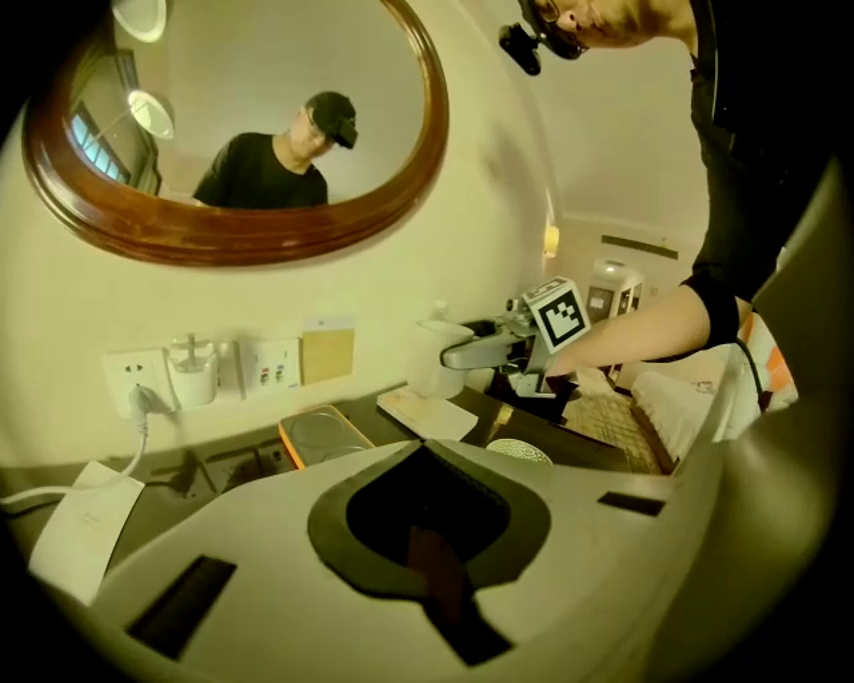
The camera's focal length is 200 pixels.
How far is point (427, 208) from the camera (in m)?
0.429
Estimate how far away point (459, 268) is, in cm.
60.7
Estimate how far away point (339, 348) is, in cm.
35.4
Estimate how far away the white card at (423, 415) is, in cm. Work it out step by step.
Physical span ≈ 18.3 cm
Opposite edges: (378, 399), (468, 432)
Span in pixels = √((468 − 378)² + (432 − 399)²) = 96 px
Depth = focal length × physical span / span in pixels = 200 × 18.3 / 96 = 38.1 cm
